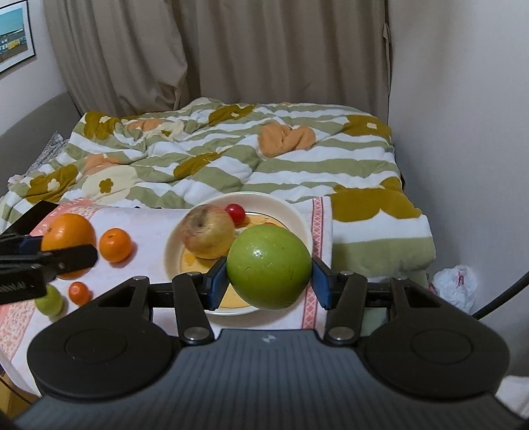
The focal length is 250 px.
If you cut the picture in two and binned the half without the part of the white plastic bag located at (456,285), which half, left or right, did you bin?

left

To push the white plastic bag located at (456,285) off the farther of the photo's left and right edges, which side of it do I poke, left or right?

right

